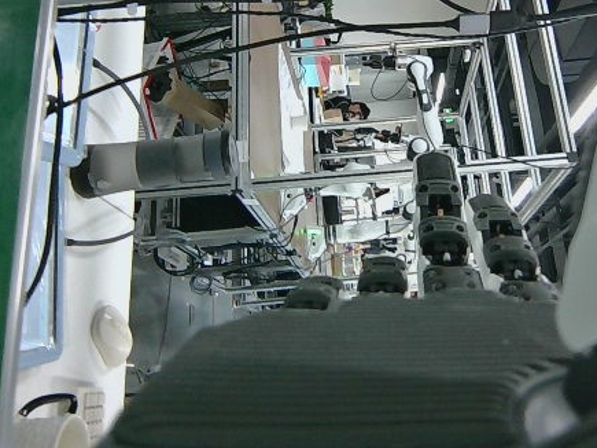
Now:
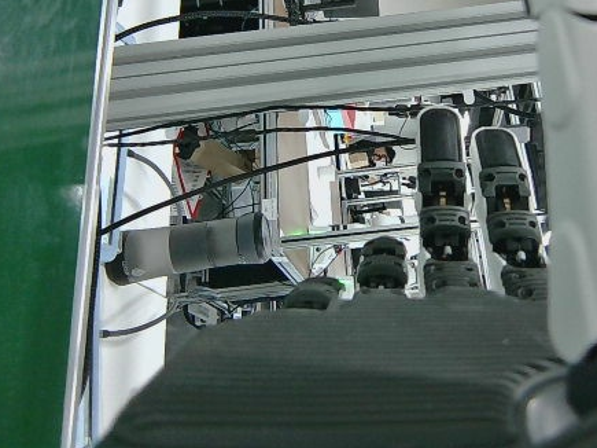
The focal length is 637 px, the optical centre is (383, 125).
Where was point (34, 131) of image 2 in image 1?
out of view
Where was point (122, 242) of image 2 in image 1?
[88, 153]
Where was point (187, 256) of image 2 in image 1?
[153, 169]
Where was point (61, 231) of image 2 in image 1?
[20, 39]
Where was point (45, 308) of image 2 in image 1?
[4, 106]
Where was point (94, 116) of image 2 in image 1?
out of view
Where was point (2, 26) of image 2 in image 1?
out of view
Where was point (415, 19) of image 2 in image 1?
out of view
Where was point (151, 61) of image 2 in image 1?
out of view
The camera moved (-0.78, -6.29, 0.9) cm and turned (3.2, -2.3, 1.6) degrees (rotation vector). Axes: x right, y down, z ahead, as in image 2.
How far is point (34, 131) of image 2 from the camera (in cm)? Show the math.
In image 1: out of view, so can't triangulate
Estimated depth ≈ 26.3 cm
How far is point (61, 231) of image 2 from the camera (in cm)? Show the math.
In image 1: (20, 39)
Lens distortion: small
With the camera's turn undone = (20, 39) rotated by (-3.2, 2.3, -1.6) degrees = (53, 86)
Disparity in y = 86 - 231 = -145 px
Pixels from centre = 86 - 125 = -39 px
Depth = (focal length × move down - pixels from centre × move ahead) / disparity = (637 × (-6.29) - (-39) × 0.9) / (-145) = (-4006.73 - (-35.1)) / (-145) = -3971.63 / (-145) = 27.4 cm
